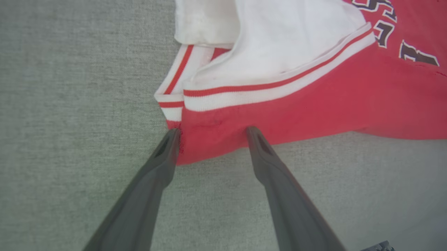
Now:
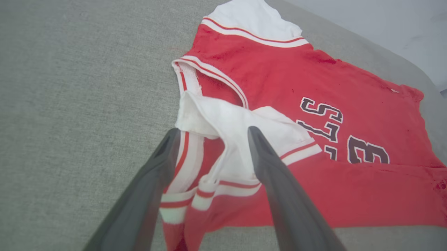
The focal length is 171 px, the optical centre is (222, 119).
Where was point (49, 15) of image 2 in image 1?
out of view
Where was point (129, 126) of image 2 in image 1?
[100, 161]
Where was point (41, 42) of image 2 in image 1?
out of view
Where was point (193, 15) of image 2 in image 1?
out of view
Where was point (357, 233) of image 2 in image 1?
[386, 218]
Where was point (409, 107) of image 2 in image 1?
out of view
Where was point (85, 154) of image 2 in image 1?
[56, 211]
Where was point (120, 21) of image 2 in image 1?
out of view
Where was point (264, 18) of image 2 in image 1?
out of view
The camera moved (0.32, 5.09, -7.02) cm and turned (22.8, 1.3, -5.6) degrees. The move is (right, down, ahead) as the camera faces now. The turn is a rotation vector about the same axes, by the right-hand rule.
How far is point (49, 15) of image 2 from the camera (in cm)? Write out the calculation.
Match in image 1: out of view, so can't triangulate
Depth by eye ≈ 17.8 cm
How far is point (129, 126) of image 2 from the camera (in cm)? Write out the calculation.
Match in image 1: (100, 161)
Lens distortion: small
Without the rotation = (100, 161) rotated by (-22.8, -1.3, 5.6) degrees = (62, 231)
Disparity in y = 231 - 126 = 105 px
Pixels from centre = 231 - 119 = 112 px
Depth = (focal length × move down - pixels from centre × move ahead) / disparity = (171 × 5.09 - 112 × (-7.02)) / 105 = (870.39 - (-786.24)) / 105 = 1656.63 / 105 = 15.8 cm
